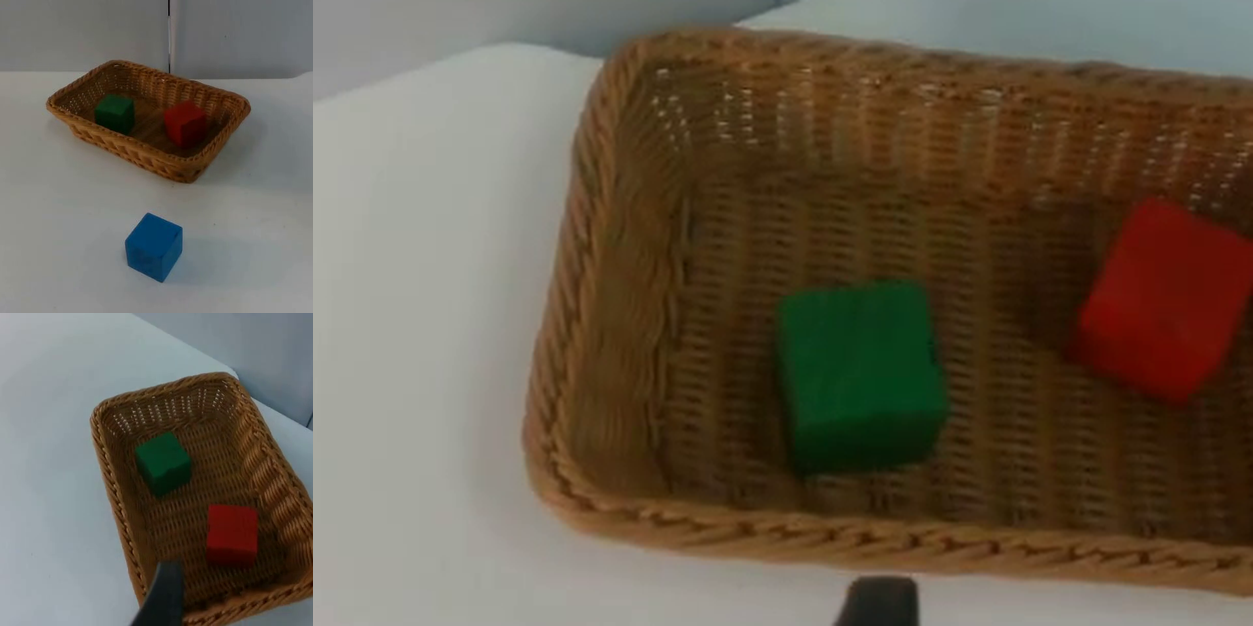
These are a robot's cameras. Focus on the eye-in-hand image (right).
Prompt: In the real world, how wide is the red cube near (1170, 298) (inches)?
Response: The red cube near (1170, 298): about 2.0 in.

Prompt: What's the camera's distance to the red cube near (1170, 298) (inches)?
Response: 16.9 in from the camera.

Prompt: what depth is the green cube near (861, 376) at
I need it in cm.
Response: About 40.2 cm.

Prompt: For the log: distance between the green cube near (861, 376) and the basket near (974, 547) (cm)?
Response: 6.6 cm or so.

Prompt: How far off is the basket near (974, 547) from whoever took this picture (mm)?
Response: It's roughly 379 mm from the lens.

